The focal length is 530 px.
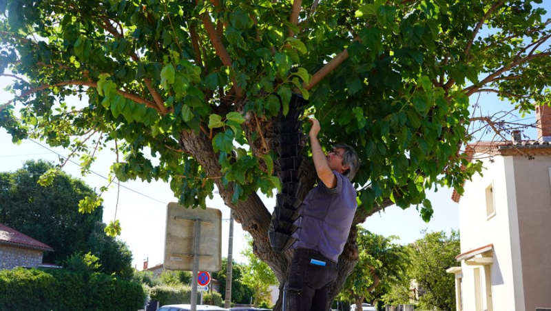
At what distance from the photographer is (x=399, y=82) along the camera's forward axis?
4.54m

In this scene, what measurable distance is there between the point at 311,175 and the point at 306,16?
6.59 ft

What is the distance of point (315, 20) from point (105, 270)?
3575cm

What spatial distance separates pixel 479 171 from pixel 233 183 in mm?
3550

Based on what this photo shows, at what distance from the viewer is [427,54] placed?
5.07 meters

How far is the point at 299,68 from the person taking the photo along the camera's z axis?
408 centimetres

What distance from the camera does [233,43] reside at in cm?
424

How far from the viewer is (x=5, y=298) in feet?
79.5

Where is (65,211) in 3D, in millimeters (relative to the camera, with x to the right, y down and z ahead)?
(-15494, 4108, 39312)

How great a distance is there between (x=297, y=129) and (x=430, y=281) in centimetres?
3414

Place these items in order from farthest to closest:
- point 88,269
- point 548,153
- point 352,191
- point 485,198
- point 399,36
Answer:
point 88,269, point 485,198, point 548,153, point 399,36, point 352,191

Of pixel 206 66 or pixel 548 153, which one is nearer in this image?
pixel 206 66

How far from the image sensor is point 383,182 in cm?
467

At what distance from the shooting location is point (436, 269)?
36.1m

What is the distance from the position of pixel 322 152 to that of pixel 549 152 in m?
14.8

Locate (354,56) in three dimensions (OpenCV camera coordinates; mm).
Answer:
(645, -811, 4363)

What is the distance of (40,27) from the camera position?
5.72 meters

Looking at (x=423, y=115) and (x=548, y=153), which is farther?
(x=548, y=153)

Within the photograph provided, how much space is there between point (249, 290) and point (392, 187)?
54.3 metres

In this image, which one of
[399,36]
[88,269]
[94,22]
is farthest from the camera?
[88,269]

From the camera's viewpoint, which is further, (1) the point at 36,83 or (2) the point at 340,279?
(1) the point at 36,83

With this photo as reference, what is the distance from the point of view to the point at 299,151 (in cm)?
433

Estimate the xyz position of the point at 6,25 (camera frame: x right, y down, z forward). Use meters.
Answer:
(-3.37, -1.62, 6.69)
